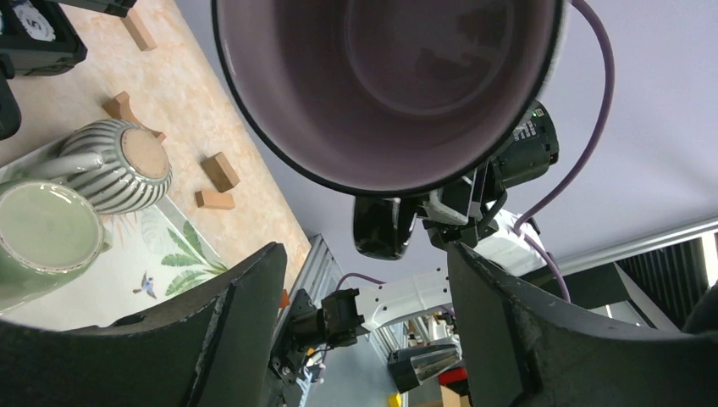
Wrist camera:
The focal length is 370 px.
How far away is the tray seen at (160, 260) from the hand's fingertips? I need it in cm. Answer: 40.1 cm.
